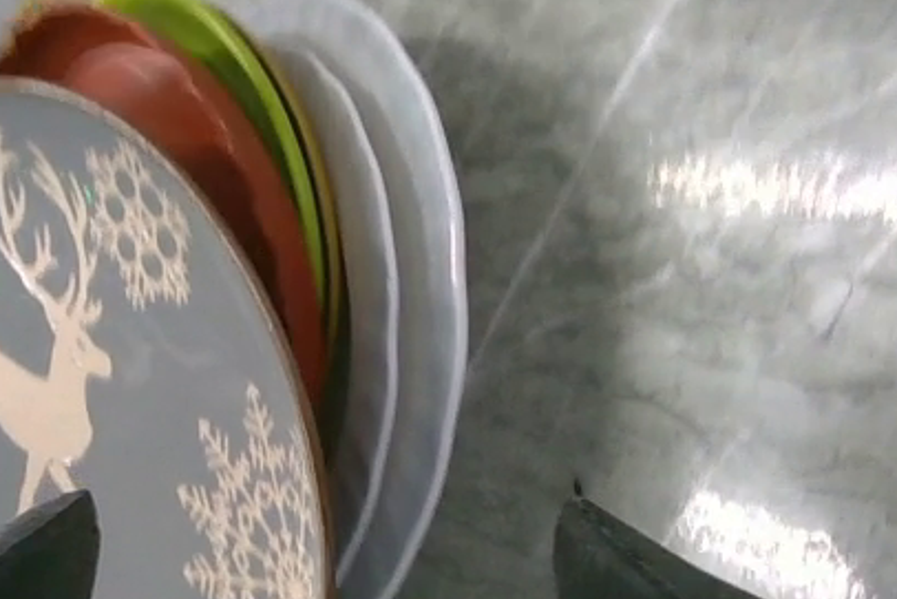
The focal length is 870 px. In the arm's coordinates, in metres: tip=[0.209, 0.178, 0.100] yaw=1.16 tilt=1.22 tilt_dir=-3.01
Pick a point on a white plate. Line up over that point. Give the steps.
White plate: pixel (317, 18)
Going straight down, the gripper lands at: (650, 500)
Offset right in the image ~ -0.071 m
Offset up in the image ~ 0.132 m
Image right, in the arm's axes = (cos(yaw), sin(yaw)) = (cos(1.16), sin(1.16)) = (0.399, 0.917)
Image up, in the arm's axes = (-sin(yaw), cos(yaw)) = (-0.917, 0.399)
Move = offset right * image right + offset up * image up = -0.071 * (0.399, 0.917) + 0.132 * (-0.917, 0.399) = (-0.149, -0.012) m
Target = tip + move = (0.209, 0.178) + (-0.149, -0.012) = (0.060, 0.166) m
Distance to move = sqrt((-0.149)**2 + (-0.012)**2) = 0.149 m
Lined up before moving (within 0.02 m)? 0.149 >= 0.02, so no
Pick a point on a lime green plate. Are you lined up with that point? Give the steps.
Lime green plate: pixel (164, 7)
Going straight down, the gripper lands at: (650, 500)
Offset right in the image ~ -0.097 m
Offset up in the image ~ 0.137 m
Image right, in the arm's axes = (cos(yaw), sin(yaw)) = (cos(1.16), sin(1.16)) = (0.399, 0.917)
Image up, in the arm's axes = (-sin(yaw), cos(yaw)) = (-0.917, 0.399)
Move = offset right * image right + offset up * image up = -0.097 * (0.399, 0.917) + 0.137 * (-0.917, 0.399) = (-0.164, -0.034) m
Target = tip + move = (0.209, 0.178) + (-0.164, -0.034) = (0.045, 0.144) m
Distance to move = sqrt((-0.164)**2 + (-0.034)**2) = 0.167 m
Lined up (within 0.02 m)? 0.167 >= 0.02, so no
